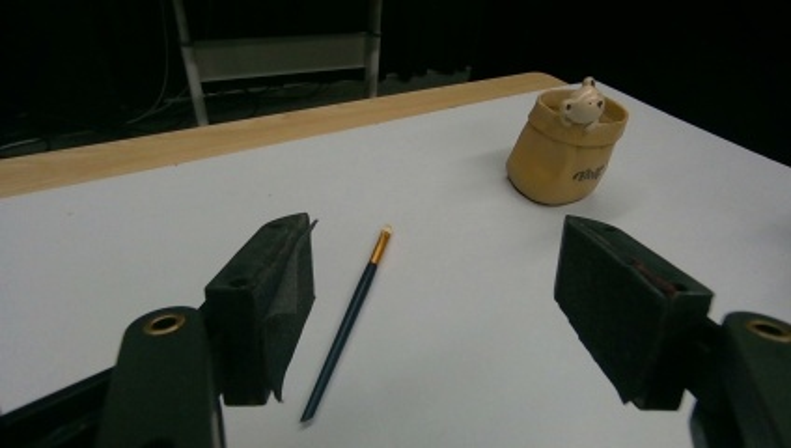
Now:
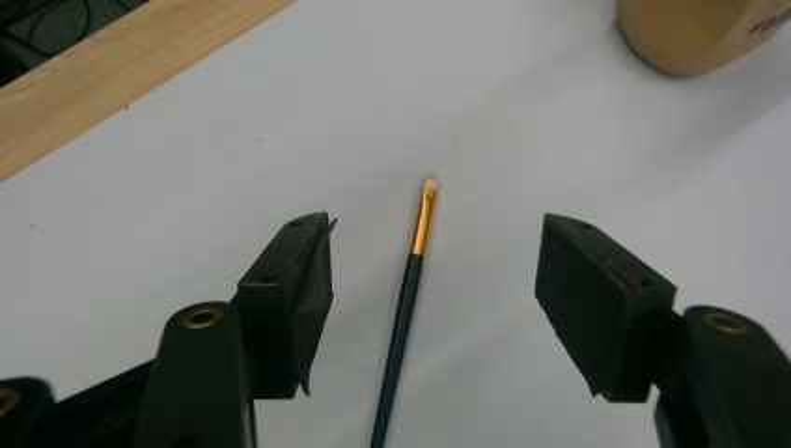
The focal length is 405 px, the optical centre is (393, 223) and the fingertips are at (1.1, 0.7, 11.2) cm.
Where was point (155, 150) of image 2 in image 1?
[189, 189]
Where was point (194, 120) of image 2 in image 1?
[224, 178]
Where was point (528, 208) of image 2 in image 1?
[455, 258]
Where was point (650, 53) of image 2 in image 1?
[525, 190]
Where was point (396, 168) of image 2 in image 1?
[363, 221]
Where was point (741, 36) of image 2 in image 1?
[569, 179]
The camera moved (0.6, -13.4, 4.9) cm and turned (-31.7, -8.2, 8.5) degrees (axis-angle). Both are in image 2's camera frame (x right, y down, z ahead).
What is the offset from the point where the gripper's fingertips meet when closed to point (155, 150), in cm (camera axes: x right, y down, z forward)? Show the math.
In image 1: (189, 189)
Lens distortion: small
With the camera's turn undone = (189, 189) rotated by (31.7, 8.2, -8.5) degrees = (204, -29)
Disparity in y = -29 - 150 = -179 px
Pixels from centre = -29 - 223 = -252 px
Depth = (focal length × move down - pixels from centre × move ahead) / disparity = (405 × (-13.4) - (-252) × 4.9) / (-179) = (-5427 - (-1234.8)) / (-179) = -4192.2 / (-179) = 23.4 cm
Right of the camera = (x - centre x) × depth / focal length = (155 - 393) × 23.4 / 405 = -13.8 cm
Down from the camera = (y - centre y) × depth / focal length = (150 - 223) × 23.4 / 405 = -4.2 cm
From the fingertips = (right, down, depth) - fingertips = (-13.8, -4.2, 23.4) - (1.1, 0.7, 11.2) = (-14.9, -4.9, 12.2) cm
Is that point where the fingertips would close? no
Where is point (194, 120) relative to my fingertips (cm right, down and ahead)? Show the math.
In image 1: (224, 178)
Lens distortion: small
With the camera's turn undone = (224, 178) rotated by (31.7, 8.2, -8.5) degrees = (236, -52)
Disparity in y = -52 - 120 = -172 px
Pixels from centre = -52 - 223 = -275 px
Depth = (focal length × move down - pixels from centre × move ahead) / disparity = (405 × (-13.4) - (-275) × 4.9) / (-172) = (-5427 - (-1347.5)) / (-172) = -4079.5 / (-172) = 23.7 cm
Right of the camera = (x - centre x) × depth / focal length = (194 - 393) × 23.7 / 405 = -11.6 cm
Down from the camera = (y - centre y) × depth / focal length = (120 - 223) × 23.7 / 405 = -6.0 cm
From the fingertips = (right, down, depth) - fingertips = (-11.6, -6.0, 23.7) - (1.1, 0.7, 11.2) = (-12.7, -6.7, 12.5) cm
Is that point where the fingertips would close? no
